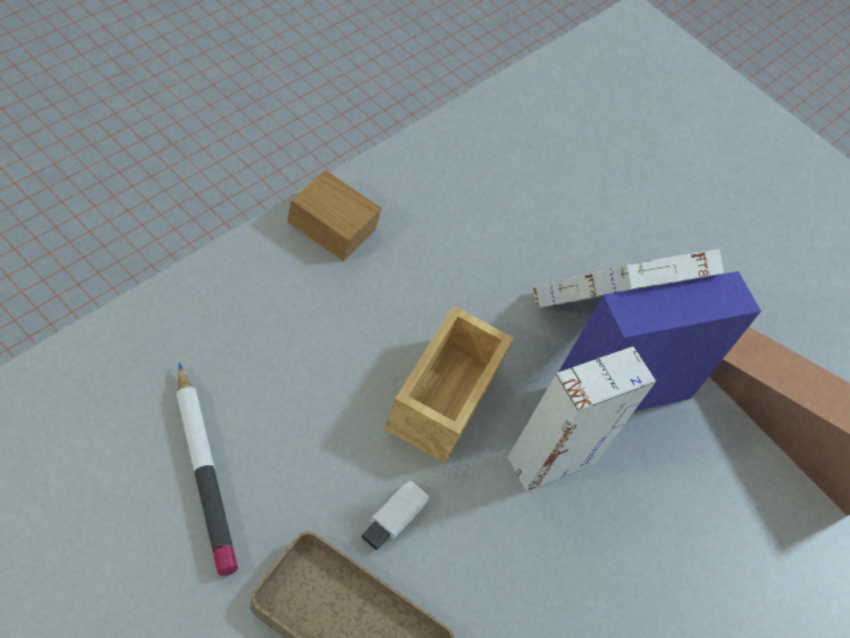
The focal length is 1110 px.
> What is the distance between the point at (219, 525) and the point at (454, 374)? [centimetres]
18cm.
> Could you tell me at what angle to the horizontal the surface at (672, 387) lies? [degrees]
90 deg.
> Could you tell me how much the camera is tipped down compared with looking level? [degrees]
54 deg.
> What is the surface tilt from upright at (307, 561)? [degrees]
90 deg.
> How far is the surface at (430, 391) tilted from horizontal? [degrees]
0 deg.
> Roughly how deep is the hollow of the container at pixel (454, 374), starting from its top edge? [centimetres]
3cm.
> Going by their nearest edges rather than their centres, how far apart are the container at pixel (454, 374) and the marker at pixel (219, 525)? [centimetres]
11cm.
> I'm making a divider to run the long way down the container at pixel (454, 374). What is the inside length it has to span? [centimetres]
7cm.
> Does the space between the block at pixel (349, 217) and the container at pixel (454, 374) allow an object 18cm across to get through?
No.
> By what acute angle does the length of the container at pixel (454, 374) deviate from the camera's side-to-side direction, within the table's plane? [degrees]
63 deg.
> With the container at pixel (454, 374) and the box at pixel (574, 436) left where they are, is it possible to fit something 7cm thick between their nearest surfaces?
No.
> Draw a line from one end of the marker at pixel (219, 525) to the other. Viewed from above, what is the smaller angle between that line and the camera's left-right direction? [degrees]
72 deg.
